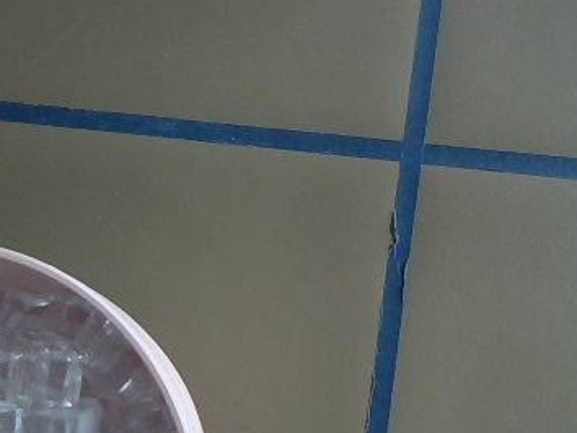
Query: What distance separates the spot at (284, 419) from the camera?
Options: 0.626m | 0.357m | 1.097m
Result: 0.357m
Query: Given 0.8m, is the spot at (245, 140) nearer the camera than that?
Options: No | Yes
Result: Yes
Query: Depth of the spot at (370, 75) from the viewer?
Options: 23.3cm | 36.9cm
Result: 36.9cm
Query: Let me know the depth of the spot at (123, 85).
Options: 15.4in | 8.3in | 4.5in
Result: 15.4in
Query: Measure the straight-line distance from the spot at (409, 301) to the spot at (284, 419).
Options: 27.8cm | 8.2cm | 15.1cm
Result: 8.2cm
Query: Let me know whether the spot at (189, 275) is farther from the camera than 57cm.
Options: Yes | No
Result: No
